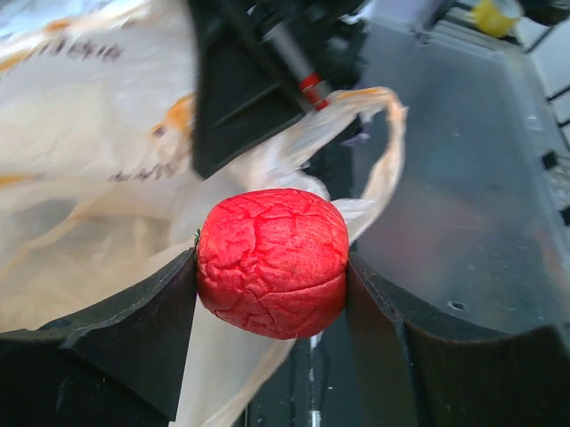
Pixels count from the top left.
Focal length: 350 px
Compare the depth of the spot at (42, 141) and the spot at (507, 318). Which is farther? The spot at (507, 318)
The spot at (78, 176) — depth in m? 0.183 m
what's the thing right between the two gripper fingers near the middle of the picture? a wrinkled red round object
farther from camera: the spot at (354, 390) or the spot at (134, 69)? The spot at (354, 390)
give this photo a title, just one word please grasped
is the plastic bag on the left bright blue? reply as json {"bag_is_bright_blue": false, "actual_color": "pale whitish beige"}
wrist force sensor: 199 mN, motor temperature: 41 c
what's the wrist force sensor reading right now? the wrist force sensor reads 199 mN.
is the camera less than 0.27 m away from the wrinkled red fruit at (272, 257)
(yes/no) Yes
